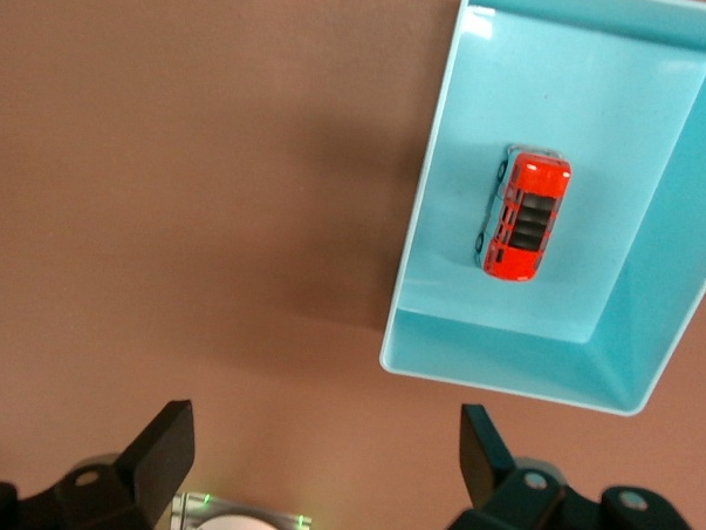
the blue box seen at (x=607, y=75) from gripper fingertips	15.1 in.
